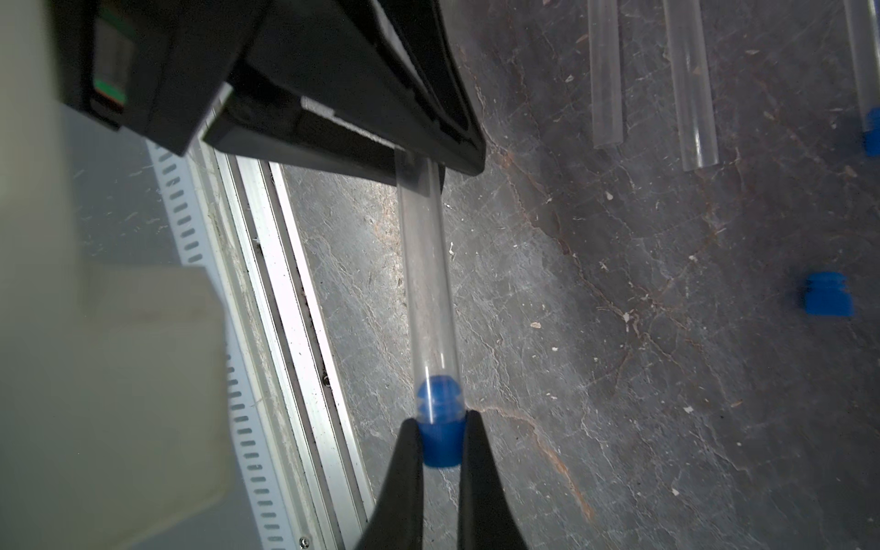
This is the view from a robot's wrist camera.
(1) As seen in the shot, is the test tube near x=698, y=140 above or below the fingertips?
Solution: above
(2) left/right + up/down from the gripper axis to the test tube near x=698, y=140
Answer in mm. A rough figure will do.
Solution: right 147 millimetres and up 70 millimetres
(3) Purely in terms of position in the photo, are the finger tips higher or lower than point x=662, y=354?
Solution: lower
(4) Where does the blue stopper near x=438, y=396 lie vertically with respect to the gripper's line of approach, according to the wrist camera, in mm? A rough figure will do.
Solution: up 20 millimetres
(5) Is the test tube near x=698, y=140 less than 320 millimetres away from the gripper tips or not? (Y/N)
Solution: Y
